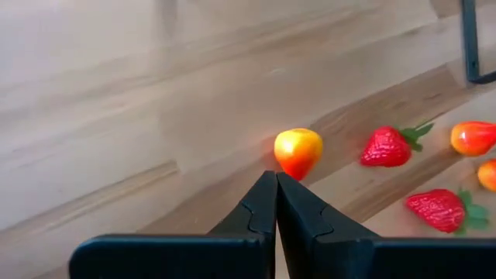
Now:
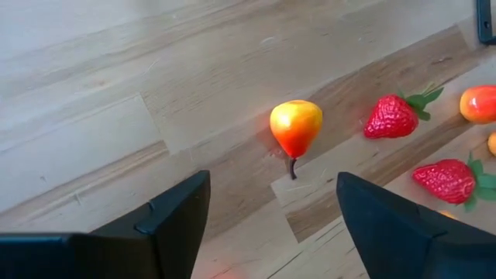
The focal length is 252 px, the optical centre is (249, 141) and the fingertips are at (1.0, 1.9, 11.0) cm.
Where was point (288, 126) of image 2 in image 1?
[291, 152]
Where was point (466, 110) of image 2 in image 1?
[456, 143]
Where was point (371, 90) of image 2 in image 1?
[368, 121]
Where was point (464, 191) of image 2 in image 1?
[454, 220]
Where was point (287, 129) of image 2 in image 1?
[290, 155]
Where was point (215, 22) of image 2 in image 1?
[227, 54]
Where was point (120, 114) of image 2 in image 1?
[136, 134]
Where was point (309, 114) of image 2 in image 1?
[311, 142]
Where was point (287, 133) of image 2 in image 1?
[290, 159]
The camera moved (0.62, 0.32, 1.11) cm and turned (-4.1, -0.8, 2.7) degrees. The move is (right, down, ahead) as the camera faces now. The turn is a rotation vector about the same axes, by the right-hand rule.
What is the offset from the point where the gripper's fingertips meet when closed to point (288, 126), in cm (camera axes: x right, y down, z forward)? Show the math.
Match in image 1: (291, 152)
Lens distortion: small
Without the rotation = (291, 152) rotated by (4.1, 0.8, -2.7) degrees = (295, 132)
Shift in x = 295 - 288 = 7 px, too small to triangulate
Depth ~ 15.0 cm
Right of the camera = (x - centre x) * depth / focal length = (288 - 249) * 15.0 / 252 = 2.3 cm
Down from the camera = (y - centre y) * depth / focal length = (126 - 141) * 15.0 / 252 = -0.9 cm
From the fingertips = (right, down, depth) - fingertips = (2.3, -0.9, 15.0) - (1.0, 1.9, 11.0) = (1.3, -2.8, 4.0) cm
Would closing now pinch that exact spot? no
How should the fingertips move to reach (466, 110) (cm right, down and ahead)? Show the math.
Match in image 1: (456, 143)
Lens distortion: small
Without the rotation = (456, 143) rotated by (4.1, 0.8, -2.7) degrees = (462, 115)
Shift in y = 115 - 110 = 5 px, too small to triangulate
Depth ~ 20.7 cm
Right of the camera ~ 18.1 cm
Down from the camera ~ -2.6 cm
From the fingertips = (right, down, depth) - fingertips = (18.1, -2.6, 20.7) - (1.0, 1.9, 11.0) = (17.1, -4.5, 9.7) cm
Would closing now pinch that exact spot? no
